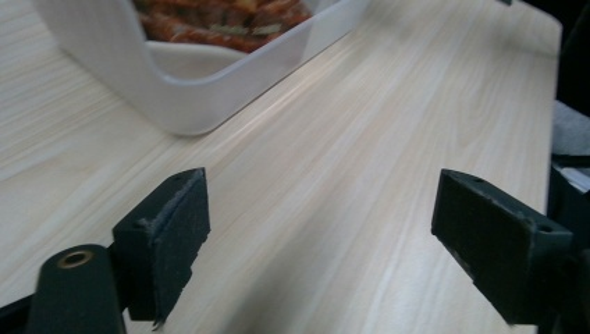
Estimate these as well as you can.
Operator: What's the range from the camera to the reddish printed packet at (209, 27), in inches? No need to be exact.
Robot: Roughly 8 inches.
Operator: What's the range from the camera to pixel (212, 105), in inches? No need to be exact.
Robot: Roughly 6 inches.
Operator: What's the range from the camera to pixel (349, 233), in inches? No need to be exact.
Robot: Roughly 7 inches.
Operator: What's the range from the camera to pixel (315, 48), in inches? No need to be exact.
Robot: Roughly 9 inches.
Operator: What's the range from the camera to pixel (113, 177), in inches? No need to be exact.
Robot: Roughly 6 inches.
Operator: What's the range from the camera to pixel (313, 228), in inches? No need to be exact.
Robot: Roughly 7 inches.
